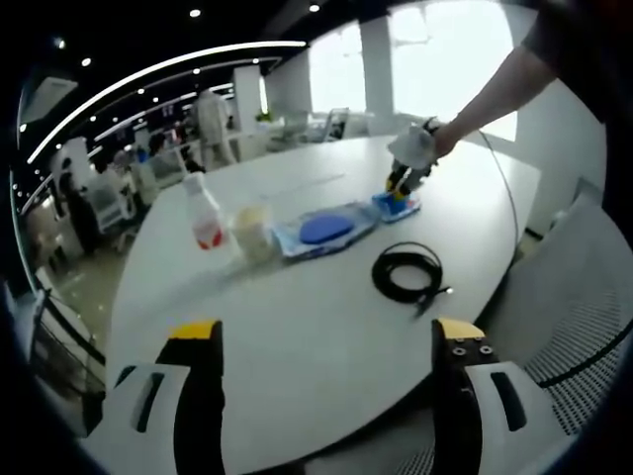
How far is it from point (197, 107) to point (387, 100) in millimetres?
2593

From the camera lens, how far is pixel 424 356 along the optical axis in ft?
0.633

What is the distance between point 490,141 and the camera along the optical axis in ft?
5.067

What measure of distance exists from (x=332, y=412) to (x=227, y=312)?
198 mm

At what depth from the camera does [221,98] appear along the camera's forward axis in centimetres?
201.7

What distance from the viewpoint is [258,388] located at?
0.176 metres

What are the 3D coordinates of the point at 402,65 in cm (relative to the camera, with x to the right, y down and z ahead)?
(104.2, -228.1, 200.3)

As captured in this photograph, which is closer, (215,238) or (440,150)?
(215,238)

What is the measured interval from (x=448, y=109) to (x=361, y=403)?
9.036 feet

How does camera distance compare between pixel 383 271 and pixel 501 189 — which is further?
pixel 501 189

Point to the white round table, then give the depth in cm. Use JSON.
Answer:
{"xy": [297, 327], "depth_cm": 24.7}

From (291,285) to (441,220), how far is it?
0.359 meters

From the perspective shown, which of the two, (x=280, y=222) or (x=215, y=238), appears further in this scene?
(x=280, y=222)

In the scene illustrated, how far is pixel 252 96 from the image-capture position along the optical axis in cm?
450.7

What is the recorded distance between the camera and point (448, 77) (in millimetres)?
1602

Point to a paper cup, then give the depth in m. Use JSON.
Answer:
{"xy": [253, 233], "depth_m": 0.313}

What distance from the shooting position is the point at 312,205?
529 millimetres

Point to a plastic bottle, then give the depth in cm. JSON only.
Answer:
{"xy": [205, 220], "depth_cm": 27.0}

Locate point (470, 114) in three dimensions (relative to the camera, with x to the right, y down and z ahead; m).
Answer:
(0.261, -0.216, 0.262)

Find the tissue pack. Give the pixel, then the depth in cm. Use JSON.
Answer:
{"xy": [398, 205], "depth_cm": 46.2}

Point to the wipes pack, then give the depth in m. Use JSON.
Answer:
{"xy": [321, 231], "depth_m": 0.402}

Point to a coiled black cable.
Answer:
(408, 272)

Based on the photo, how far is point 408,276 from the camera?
0.303 m
